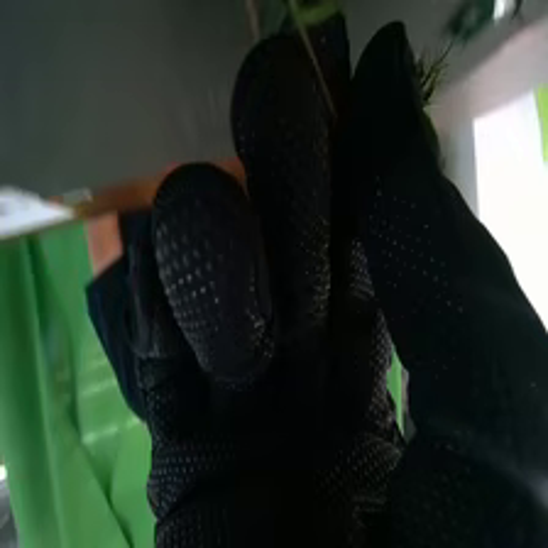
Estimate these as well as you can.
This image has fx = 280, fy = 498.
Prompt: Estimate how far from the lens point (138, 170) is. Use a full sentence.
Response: The picture puts point (138, 170) at a depth of 0.26 m.

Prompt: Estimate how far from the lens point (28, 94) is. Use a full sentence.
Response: The picture puts point (28, 94) at a depth of 0.13 m.

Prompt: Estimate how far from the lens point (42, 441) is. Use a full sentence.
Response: The picture puts point (42, 441) at a depth of 1.21 m.

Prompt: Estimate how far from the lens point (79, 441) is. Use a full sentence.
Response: The picture puts point (79, 441) at a depth of 1.25 m.

